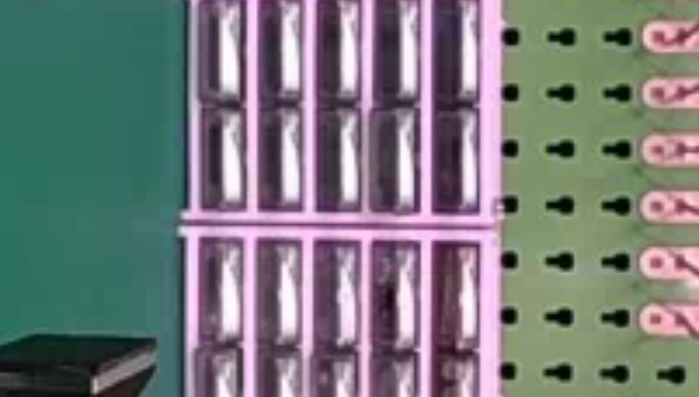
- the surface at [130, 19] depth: 49.2 cm
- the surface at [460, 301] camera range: 51.7 cm
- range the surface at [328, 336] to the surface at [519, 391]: 21.6 cm
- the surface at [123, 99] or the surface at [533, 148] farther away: The surface at [533, 148]
